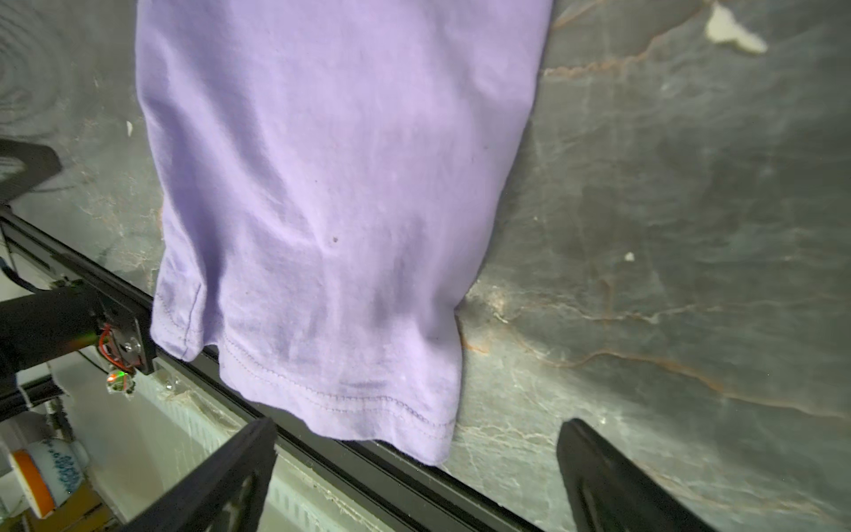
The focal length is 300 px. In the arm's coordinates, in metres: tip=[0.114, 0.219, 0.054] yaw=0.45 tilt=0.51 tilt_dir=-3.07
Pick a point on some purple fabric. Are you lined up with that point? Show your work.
Purple fabric: at (338, 119)
Where the gripper would land: (464, 360)
Gap right in the picture ≈ -0.055 m
Gap up in the picture ≈ 0.094 m
Picture right, in the arm's axes = (cos(yaw), sin(yaw)) = (cos(0.45), sin(0.45)) = (0.900, 0.435)
Picture up, in the arm's axes = (-sin(yaw), cos(yaw)) = (-0.435, 0.900)
Move = gap right * picture right + gap up * picture up = -0.055 * (0.900, 0.435) + 0.094 * (-0.435, 0.900) = (-0.090, 0.061) m
Target = tip + move = (0.114, 0.219) + (-0.090, 0.061) = (0.024, 0.280) m
Length of the move = sqrt((-0.090)^2 + 0.061^2) = 0.109 m
Lined up (within 0.02 m)? 0.109 >= 0.02, so no
